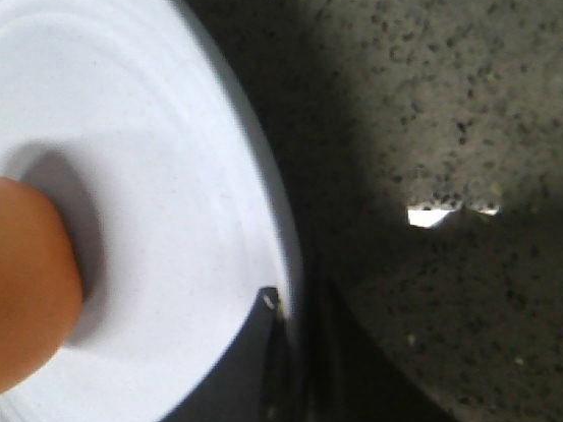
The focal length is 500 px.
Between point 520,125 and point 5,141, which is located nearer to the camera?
point 520,125

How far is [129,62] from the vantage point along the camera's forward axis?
0.453ft

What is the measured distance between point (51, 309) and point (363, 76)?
112 millimetres

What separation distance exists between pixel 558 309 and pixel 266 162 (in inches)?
2.76

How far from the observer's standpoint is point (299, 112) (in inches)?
5.16

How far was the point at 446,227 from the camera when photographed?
0.383 feet

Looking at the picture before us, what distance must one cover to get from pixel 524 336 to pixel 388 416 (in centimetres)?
6.0

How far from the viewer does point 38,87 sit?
16.2 cm

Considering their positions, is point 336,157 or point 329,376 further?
point 336,157

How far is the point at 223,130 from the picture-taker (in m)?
0.125

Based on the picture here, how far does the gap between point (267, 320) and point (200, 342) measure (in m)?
0.058

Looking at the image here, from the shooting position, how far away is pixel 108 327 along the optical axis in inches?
6.55

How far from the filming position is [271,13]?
0.430 ft

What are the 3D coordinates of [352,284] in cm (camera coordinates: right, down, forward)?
(1.9, 1.9, 13.1)

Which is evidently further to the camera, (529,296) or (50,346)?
(50,346)

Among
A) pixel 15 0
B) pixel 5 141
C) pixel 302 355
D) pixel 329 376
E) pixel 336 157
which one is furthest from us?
pixel 5 141

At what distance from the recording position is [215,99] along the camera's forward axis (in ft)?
0.404

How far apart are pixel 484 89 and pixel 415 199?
1.14 inches

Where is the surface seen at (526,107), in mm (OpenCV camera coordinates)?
(51, -22, 104)

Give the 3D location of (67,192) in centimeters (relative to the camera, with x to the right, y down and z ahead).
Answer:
(-7.0, -0.6, 16.6)

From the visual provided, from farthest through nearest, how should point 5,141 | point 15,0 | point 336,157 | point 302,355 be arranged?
point 5,141 > point 15,0 > point 336,157 > point 302,355

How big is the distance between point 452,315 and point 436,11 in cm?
7.0

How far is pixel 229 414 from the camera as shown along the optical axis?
0.226ft
